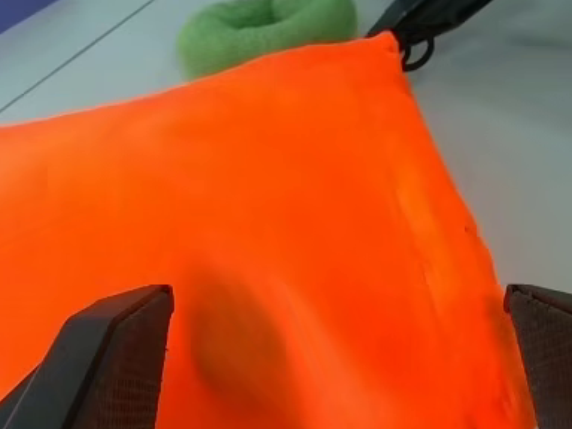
> Between the spot at pixel (242,176) and the spot at pixel (186,349), which is nearer the lens?
spot at pixel (186,349)
> which is deeper the spot at pixel (544,26) or the spot at pixel (402,321)
spot at pixel (544,26)
> Any idea how far the spot at pixel (544,26) is from the spot at pixel (402,321)? Give it in millimeters. Leave out the unit.
156
